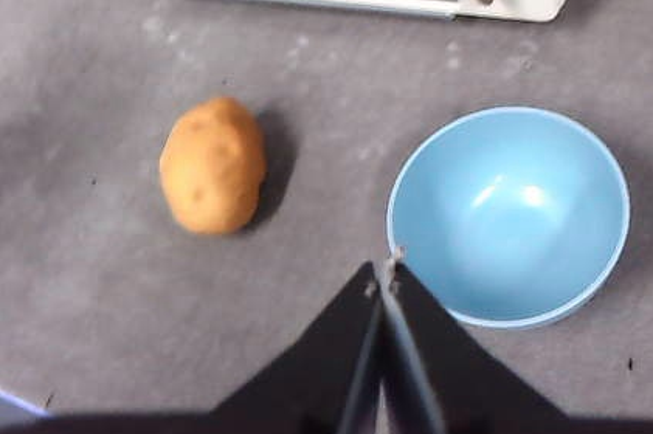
Which way, right or left, should the blue bowl near 511,202 be shifted to be centred horizontally in the image?
A) right
B) left
Answer: B
After the gripper moves 580 mm in its pointing direction, are the fingertips beyond the point level with the blue bowl near 511,202?
A) Yes
B) No
Answer: A
